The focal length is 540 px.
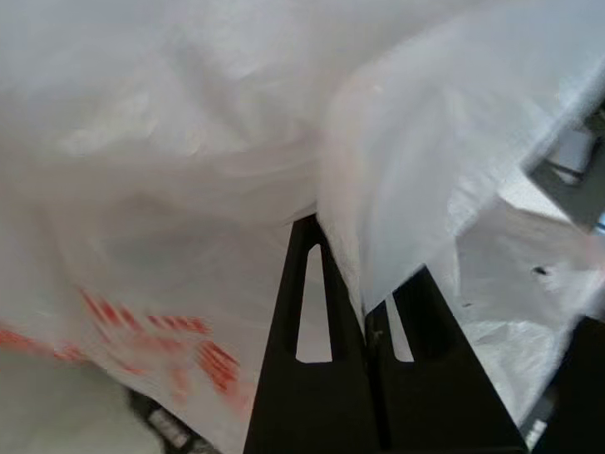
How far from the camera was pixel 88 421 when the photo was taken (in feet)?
2.881

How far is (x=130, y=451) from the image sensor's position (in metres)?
0.965

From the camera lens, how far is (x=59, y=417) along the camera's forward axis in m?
0.837

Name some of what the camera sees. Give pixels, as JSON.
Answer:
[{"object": "white bag", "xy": [136, 190]}]

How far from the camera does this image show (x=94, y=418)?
0.885m

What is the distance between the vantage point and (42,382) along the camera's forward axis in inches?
31.12
